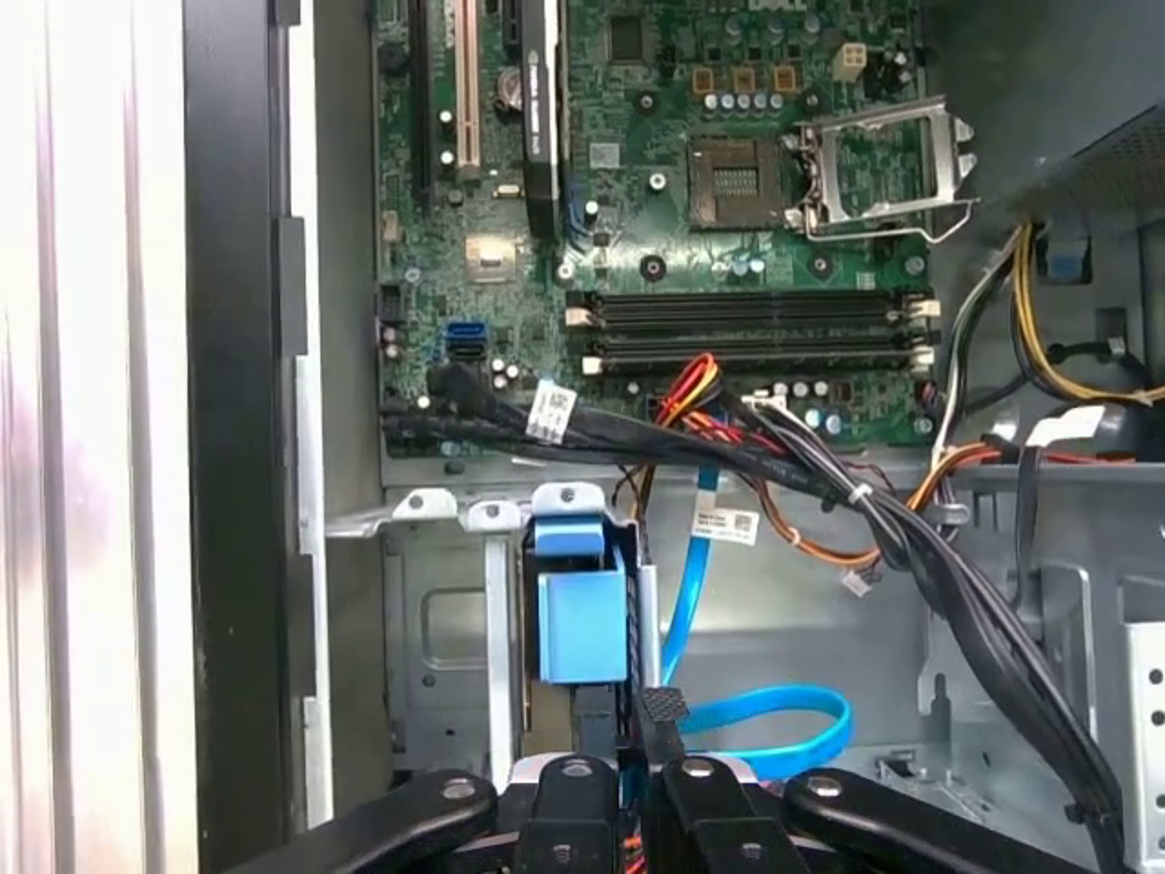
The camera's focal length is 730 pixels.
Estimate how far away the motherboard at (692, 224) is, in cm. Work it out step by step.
Real size ≈ 22.5 cm
Opposite edges: (381, 224), (903, 224)
Size in pixels = 903 - 381 = 522 px
Depth = focal length · real size / size in pixels = 730 · 22.5 / 522 = 31.5 cm
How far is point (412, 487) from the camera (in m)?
0.324
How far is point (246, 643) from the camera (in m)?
0.154
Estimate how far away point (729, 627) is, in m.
0.331
